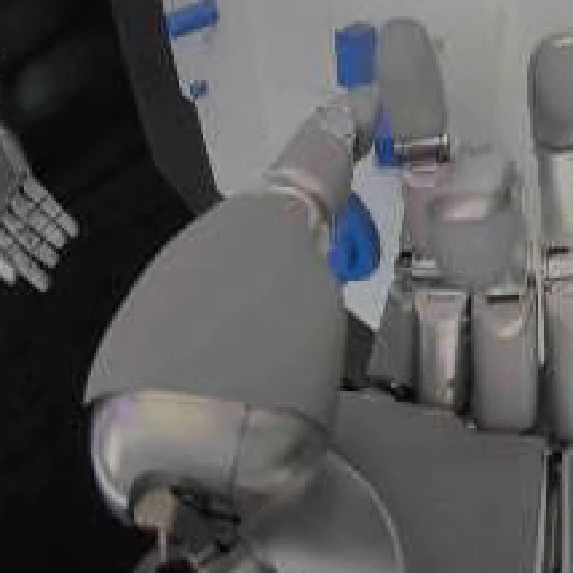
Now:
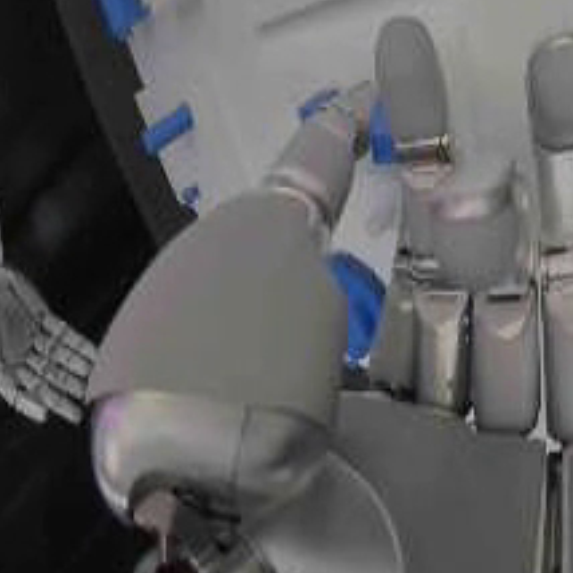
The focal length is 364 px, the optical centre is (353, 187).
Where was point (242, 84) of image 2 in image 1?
out of view
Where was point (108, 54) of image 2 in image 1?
out of view
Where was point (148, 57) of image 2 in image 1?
out of view
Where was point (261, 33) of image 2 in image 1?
out of view
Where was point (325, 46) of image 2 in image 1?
out of view
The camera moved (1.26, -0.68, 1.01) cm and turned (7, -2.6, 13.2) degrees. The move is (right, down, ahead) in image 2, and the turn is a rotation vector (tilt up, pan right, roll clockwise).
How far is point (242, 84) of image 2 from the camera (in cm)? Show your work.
In image 1: out of view, so can't triangulate
Estimated depth ~ 21.4 cm
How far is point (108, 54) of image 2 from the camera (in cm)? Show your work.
In image 1: out of view, so can't triangulate
Estimated depth ~ 39.5 cm
